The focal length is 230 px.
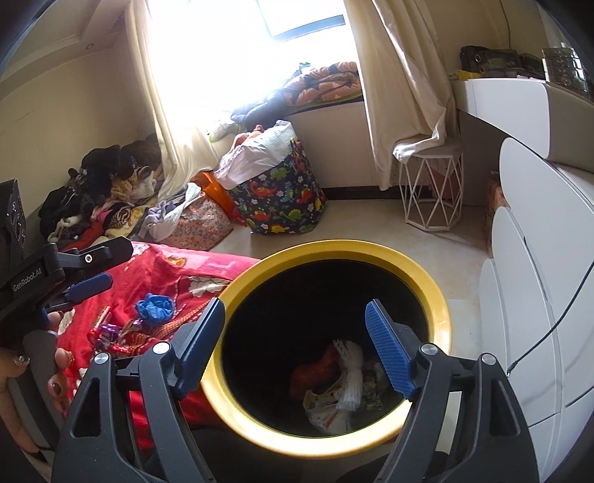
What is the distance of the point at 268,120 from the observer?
1.254 meters

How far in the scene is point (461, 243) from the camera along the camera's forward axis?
86.9cm

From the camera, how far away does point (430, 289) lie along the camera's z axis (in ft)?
0.677

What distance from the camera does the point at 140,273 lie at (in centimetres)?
42.0

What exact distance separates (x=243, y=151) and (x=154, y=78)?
1197 millimetres

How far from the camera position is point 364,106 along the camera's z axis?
3.435 feet

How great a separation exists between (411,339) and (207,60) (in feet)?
7.764

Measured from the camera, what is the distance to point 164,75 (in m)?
1.216

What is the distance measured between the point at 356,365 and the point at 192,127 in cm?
183.2

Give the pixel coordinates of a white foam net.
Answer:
[351,372]

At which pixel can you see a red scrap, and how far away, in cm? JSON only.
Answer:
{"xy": [316, 372], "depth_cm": 36.6}

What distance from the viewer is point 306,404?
332 mm

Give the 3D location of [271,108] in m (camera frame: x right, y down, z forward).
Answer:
(-0.148, -0.834, 1.220)

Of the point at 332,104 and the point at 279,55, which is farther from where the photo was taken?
the point at 279,55

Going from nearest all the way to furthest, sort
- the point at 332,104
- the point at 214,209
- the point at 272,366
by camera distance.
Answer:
the point at 272,366
the point at 332,104
the point at 214,209

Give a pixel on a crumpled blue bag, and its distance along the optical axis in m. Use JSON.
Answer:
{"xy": [156, 308], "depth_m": 0.295}

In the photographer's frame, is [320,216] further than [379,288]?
Yes

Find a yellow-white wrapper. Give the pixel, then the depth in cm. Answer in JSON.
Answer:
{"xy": [323, 408], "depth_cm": 29.8}

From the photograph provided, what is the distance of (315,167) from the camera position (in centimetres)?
142.5

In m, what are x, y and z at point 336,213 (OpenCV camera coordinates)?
(0.250, -0.193, 1.401)

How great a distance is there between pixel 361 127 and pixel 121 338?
1.359 m
